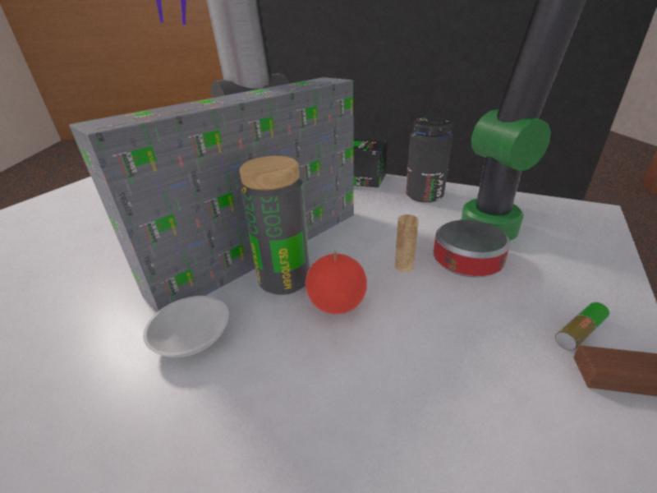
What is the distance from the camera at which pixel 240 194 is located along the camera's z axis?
39.2cm

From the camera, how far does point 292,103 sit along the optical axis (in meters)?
0.398

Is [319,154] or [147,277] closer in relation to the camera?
[147,277]

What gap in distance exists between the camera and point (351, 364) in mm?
318

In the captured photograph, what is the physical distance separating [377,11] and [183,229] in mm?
772

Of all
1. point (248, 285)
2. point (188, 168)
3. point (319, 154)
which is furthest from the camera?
point (319, 154)

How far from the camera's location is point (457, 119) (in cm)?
88.1

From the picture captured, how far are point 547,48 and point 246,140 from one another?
0.328 meters

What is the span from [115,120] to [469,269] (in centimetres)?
38.6

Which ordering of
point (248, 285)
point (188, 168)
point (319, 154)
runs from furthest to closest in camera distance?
1. point (319, 154)
2. point (248, 285)
3. point (188, 168)

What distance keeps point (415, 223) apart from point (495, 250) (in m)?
0.097

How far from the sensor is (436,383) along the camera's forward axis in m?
0.298

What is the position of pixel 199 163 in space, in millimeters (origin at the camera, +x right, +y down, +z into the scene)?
(-125, -81, 346)

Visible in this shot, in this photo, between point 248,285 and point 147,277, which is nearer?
point 147,277

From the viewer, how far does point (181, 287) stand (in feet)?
1.250

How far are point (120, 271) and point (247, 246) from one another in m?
0.176

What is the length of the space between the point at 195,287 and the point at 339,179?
0.241 metres

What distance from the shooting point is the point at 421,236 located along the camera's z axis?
497mm

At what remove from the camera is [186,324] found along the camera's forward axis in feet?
1.196

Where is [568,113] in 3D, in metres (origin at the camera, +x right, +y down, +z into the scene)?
(0.524, -0.290, 0.774)

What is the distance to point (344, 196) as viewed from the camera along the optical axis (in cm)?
52.4

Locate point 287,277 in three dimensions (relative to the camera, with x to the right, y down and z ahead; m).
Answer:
(-0.044, 0.033, 0.384)

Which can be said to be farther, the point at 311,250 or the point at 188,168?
the point at 311,250
